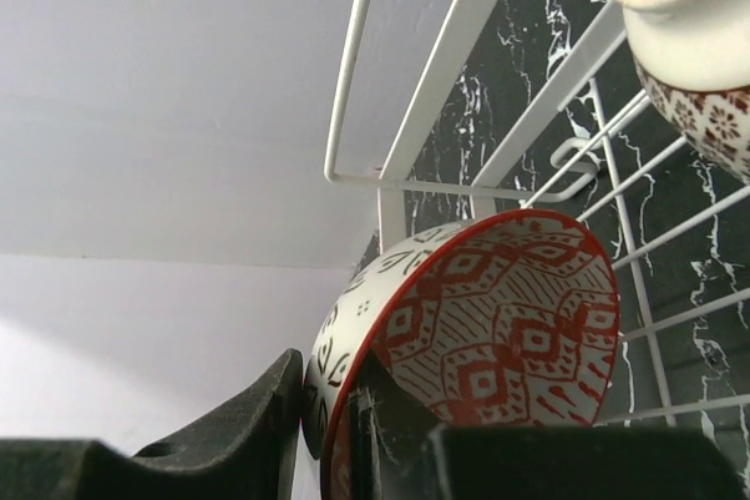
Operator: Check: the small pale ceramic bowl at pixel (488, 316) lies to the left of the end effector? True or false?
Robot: false
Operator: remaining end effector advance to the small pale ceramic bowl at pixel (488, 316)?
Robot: 2.7 cm in the pointing direction.
